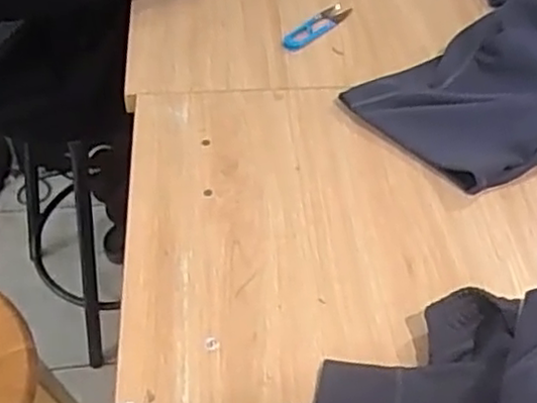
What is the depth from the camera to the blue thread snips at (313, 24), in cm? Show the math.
Edges: (286, 49), (350, 7)
True size across the line of sight ≈ 9.7 cm
Size in pixels = √((350 - 286)² + (49 - 7)²) = 77 px
Focal length ≈ 700 px
Distance from the camera = focal length · true size / size in pixels = 700 · 9.7 / 77 = 88.2 cm
